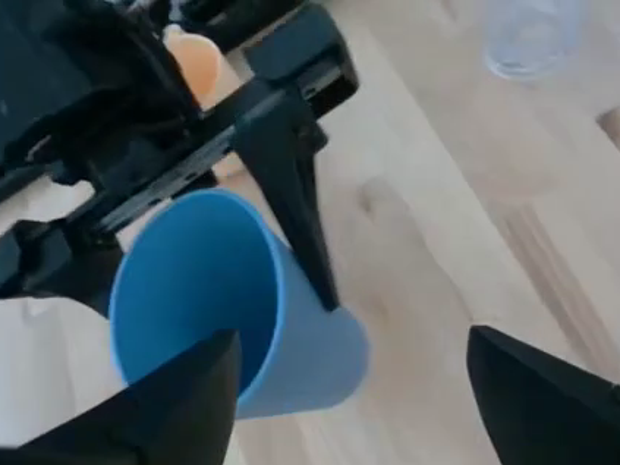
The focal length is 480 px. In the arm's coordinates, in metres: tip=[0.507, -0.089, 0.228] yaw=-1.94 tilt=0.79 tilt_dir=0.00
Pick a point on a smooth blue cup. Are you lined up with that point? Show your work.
Smooth blue cup: at (210, 273)
Going straight down, the gripper lands at: (450, 418)
Gap right in the picture ~ -0.084 m
Gap up in the picture ~ 0.053 m
Picture right, in the arm's axes = (cos(yaw), sin(yaw)) = (cos(-1.94), sin(-1.94)) = (-0.361, -0.933)
Picture up, in the arm's axes = (-sin(yaw), cos(yaw)) = (0.933, -0.361)
Move = gap right * picture right + gap up * picture up = -0.084 * (-0.361, -0.933) + 0.053 * (0.933, -0.361) = (0.080, 0.059) m
New position = tip + move = (0.507, -0.089) + (0.080, 0.059) = (0.587, -0.030) m
Distance to move = sqrt(0.080**2 + 0.059**2) = 0.099 m
Lined up (within 0.02 m)? 0.099 >= 0.02, so no
